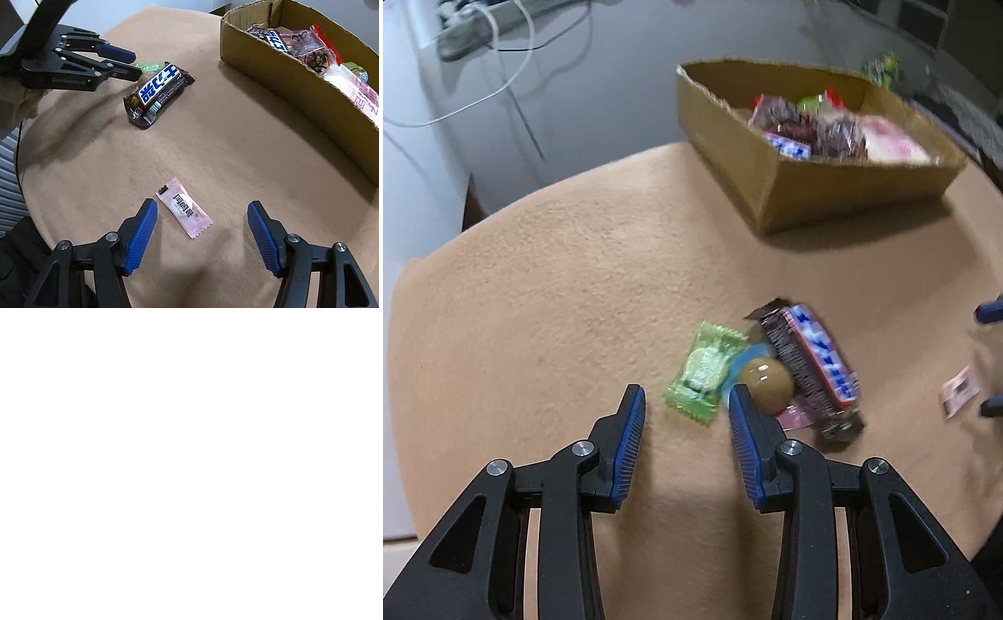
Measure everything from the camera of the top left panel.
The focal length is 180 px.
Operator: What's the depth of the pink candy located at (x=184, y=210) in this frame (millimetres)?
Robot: Depth: 135 millimetres.
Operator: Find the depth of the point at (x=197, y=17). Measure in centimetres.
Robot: Roughly 24.6 centimetres from the viewpoint.
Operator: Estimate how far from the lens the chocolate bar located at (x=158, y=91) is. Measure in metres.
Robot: Estimated at 0.165 metres.
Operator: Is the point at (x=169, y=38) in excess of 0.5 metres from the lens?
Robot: No
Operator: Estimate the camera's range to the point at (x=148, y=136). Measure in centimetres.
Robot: Around 17.0 centimetres.
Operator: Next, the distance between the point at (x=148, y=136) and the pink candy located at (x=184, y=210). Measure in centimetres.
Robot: Just about 8.0 centimetres.
